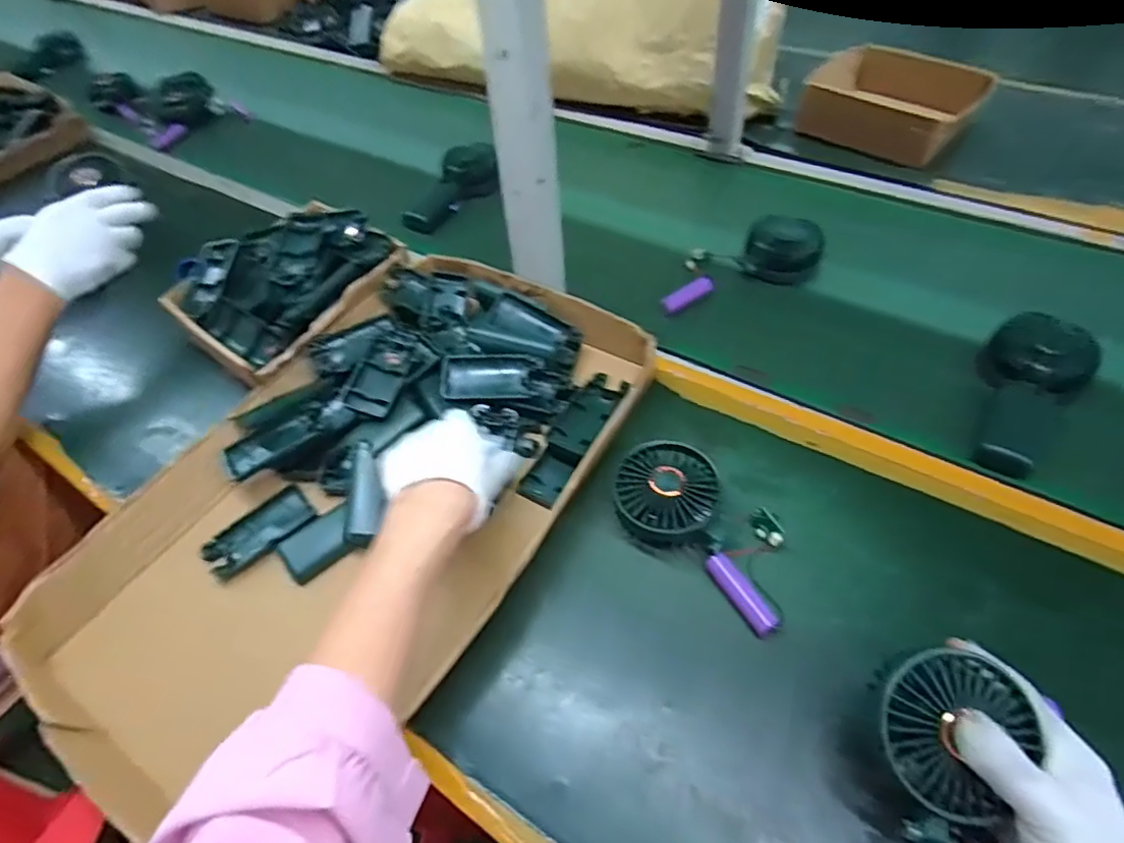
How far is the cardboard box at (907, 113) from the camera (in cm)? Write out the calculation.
Opposite edges: (805, 82), (967, 124)
Real size ≈ 24.4 cm
Apparent size = √((967 − 805)² + (124 − 82)²) = 167 px
Focal length ≈ 620 px
Depth = focal length × real size / apparent size = 620 × 24.4 / 167 = 90.6 cm
